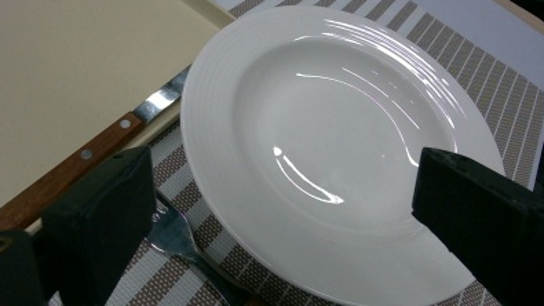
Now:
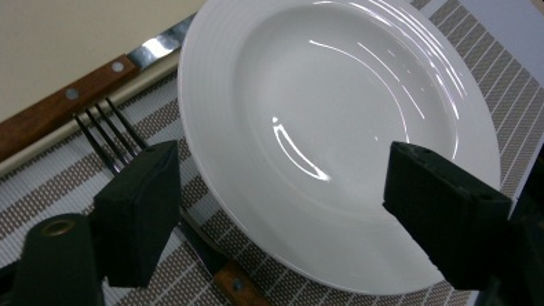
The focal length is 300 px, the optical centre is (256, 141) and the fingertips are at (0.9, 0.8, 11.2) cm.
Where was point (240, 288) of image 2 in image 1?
out of view
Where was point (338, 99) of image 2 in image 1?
[334, 123]
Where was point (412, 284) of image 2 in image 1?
[443, 292]
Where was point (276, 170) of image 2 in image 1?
[284, 198]
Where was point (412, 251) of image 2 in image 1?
[436, 258]
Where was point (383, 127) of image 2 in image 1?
[383, 143]
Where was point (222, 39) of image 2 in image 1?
[217, 84]
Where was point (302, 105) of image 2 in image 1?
[300, 133]
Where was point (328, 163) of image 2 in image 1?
[335, 185]
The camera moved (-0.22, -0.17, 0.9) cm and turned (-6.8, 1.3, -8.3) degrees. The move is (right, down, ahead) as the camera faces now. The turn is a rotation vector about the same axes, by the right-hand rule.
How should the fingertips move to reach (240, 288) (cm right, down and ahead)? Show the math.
Same point in image 1: out of view, so can't triangulate
Depth ≈ 14.7 cm
Right of the camera = (x − centre x) × depth ÷ focal length = (240 − 256) × 14.7 ÷ 300 = -0.8 cm
Down from the camera = (y − centre y) × depth ÷ focal length = (288 − 141) × 14.7 ÷ 300 = 7.2 cm
From the fingertips = (right, down, depth) − fingertips = (-0.8, 7.2, 14.7) − (0.9, 0.8, 11.2) = (-1.7, 6.4, 3.5) cm
If I closed now, would that point be between the fingertips? no
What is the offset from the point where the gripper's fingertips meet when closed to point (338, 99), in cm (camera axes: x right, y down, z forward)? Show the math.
Same point in image 1: (334, 123)
Lens distortion: small
With the camera's turn undone = (334, 123) rotated by (6.8, -1.3, 8.3) degrees = (332, 98)
Parallax in x = 332 − 338 = -6 px, too small to triangulate
Depth ≈ 20.8 cm
Right of the camera = (x − centre x) × depth ÷ focal length = (338 − 256) × 20.8 ÷ 300 = 5.7 cm
Down from the camera = (y − centre y) × depth ÷ focal length = (99 − 141) × 20.8 ÷ 300 = -2.9 cm
From the fingertips = (right, down, depth) − fingertips = (5.7, -2.9, 20.8) − (0.9, 0.8, 11.2) = (4.8, -3.7, 9.6) cm
If I closed now, would that point be between the fingertips? no
